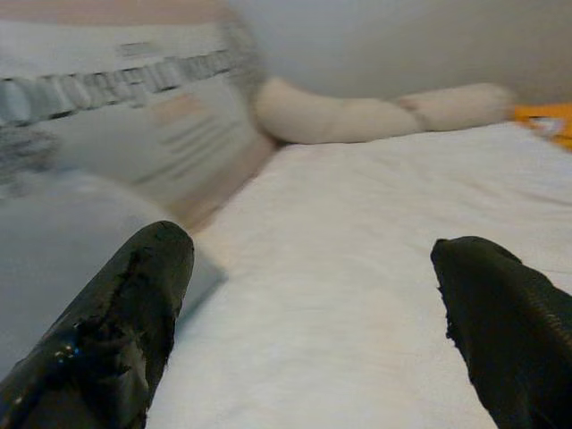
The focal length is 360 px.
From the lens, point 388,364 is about 36.1 centimeters away.
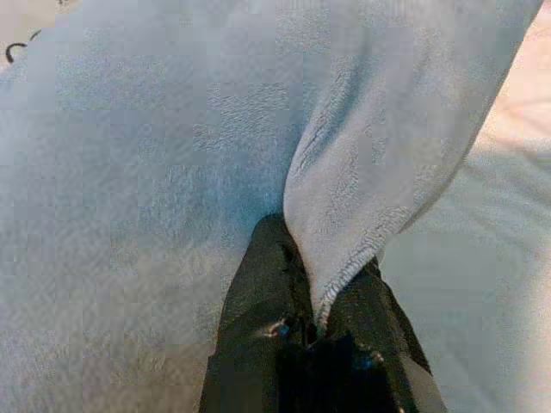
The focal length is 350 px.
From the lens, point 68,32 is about 10.7 centimeters away.
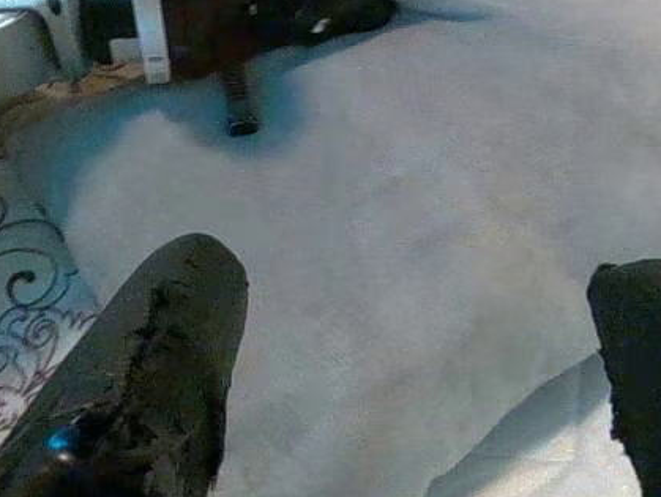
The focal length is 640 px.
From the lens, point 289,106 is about 28.4 centimeters away.
